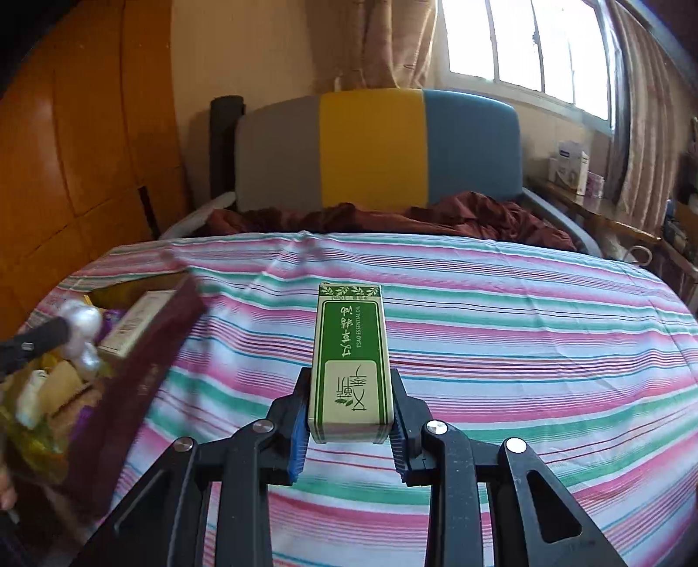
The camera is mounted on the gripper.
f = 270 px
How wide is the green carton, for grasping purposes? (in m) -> Close to 0.030 metres.
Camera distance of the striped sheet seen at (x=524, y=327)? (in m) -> 0.246 metres from the camera.
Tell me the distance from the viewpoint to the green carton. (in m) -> 0.102 metres.
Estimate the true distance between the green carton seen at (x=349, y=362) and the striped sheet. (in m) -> Straight line: 0.239 metres.
